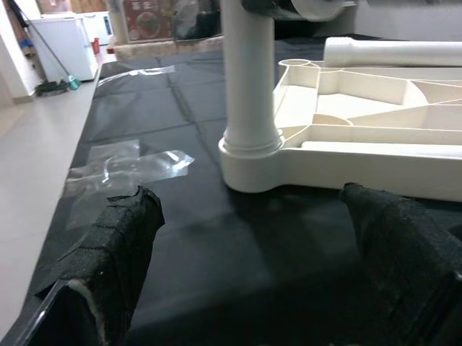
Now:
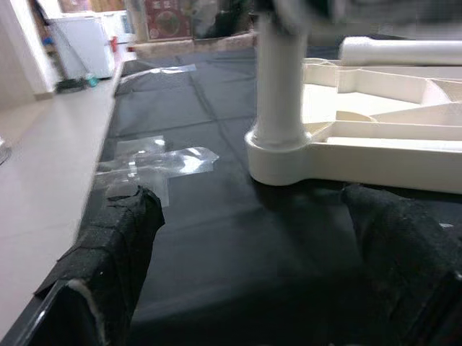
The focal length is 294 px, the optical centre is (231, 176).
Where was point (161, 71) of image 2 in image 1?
[140, 72]
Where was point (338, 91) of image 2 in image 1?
[320, 93]
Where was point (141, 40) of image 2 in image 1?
[121, 42]
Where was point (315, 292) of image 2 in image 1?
[288, 301]
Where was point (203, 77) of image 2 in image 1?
[183, 79]
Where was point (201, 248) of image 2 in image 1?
[171, 258]
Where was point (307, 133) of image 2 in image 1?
[281, 135]
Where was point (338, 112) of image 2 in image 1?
[315, 116]
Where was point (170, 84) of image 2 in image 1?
[148, 86]
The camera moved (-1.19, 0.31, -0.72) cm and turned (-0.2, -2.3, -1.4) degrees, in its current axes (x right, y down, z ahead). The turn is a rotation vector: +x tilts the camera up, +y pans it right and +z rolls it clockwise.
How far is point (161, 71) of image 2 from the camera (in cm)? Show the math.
In image 1: (140, 72)
Lens distortion: small
Without the rotation = (140, 72) rotated by (0.2, 2.3, 1.4) degrees = (155, 70)
Shift in x = 155 - 161 = -6 px, too small to triangulate
Estimated depth ≈ 66.5 cm
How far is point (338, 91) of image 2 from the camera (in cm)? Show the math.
In image 1: (320, 93)
Lens distortion: small
Without the rotation = (320, 93) rotated by (0.2, 2.3, 1.4) degrees = (335, 93)
Shift in x = 335 - 338 = -3 px, too small to triangulate
Estimated depth ≈ 45.4 cm
